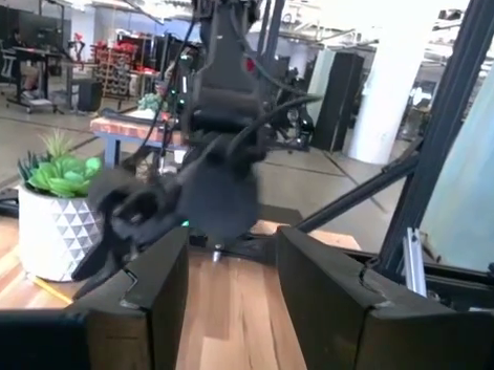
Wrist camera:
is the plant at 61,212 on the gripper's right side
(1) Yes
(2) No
2
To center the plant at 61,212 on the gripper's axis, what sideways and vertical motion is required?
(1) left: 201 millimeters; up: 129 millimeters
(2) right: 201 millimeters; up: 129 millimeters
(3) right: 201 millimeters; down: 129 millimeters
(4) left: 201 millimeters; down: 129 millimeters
4
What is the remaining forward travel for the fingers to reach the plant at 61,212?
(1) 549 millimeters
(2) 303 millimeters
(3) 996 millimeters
2
